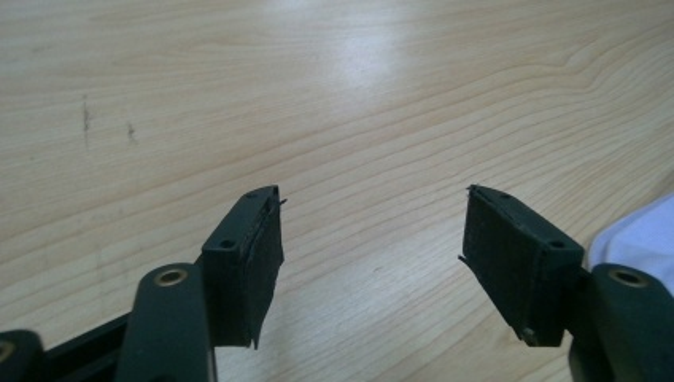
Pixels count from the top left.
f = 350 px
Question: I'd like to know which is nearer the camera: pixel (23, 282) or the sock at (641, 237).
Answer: pixel (23, 282)

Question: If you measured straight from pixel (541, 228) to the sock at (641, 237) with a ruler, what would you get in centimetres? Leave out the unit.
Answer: 14.0

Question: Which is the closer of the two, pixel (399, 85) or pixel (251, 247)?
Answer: pixel (251, 247)

